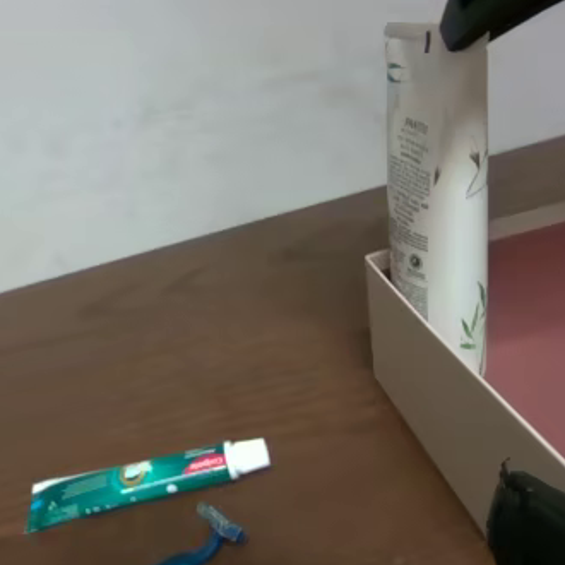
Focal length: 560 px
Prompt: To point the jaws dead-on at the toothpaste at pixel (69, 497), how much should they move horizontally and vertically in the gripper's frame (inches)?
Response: The sideways and vertical offset from the gripper's axis to the toothpaste at pixel (69, 497) is 3.3 in left and 6.7 in down.

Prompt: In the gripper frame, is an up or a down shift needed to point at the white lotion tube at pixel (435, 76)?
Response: In the gripper's frame, pointing straight at the white lotion tube at pixel (435, 76) requires the gripper to move up.

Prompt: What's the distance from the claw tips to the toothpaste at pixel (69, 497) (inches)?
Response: The fingertips are 10.0 in from the toothpaste at pixel (69, 497).

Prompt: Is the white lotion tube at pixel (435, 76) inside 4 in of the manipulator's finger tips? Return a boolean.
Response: false

